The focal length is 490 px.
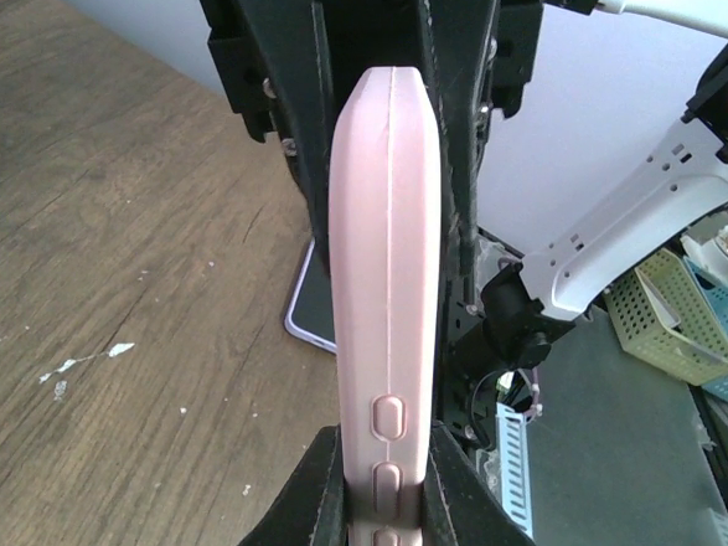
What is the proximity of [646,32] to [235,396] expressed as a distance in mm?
636

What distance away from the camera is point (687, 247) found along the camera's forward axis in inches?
50.63

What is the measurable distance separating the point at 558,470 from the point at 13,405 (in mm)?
525

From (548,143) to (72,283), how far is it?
628 millimetres

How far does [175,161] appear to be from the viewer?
54.8cm

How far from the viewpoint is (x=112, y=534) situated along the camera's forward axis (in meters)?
0.309

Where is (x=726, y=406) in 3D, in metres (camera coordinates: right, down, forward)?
(0.676, 0.249, 0.875)

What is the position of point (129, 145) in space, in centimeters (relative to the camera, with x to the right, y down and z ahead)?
(-25.3, -13.7, 52.9)

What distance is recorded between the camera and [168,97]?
2.008 feet

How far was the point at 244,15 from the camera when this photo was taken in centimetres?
12.1

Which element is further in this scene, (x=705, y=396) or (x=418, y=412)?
(x=705, y=396)

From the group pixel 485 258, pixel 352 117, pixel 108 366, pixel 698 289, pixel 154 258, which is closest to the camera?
pixel 352 117

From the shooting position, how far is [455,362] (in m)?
0.547

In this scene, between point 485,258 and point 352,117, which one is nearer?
point 352,117

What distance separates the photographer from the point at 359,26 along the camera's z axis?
13.2 cm

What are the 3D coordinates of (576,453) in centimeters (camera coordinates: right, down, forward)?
(25.8, 21.9, 57.8)

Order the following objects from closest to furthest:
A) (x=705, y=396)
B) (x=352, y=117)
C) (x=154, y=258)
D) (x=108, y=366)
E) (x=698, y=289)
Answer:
(x=352, y=117) < (x=108, y=366) < (x=154, y=258) < (x=705, y=396) < (x=698, y=289)

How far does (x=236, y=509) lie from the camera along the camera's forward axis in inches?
13.97

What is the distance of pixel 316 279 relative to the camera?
1.733 ft

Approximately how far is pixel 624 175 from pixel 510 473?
0.478 m

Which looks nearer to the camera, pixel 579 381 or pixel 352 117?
pixel 352 117

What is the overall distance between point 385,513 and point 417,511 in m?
0.013

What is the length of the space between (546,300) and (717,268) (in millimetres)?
1093
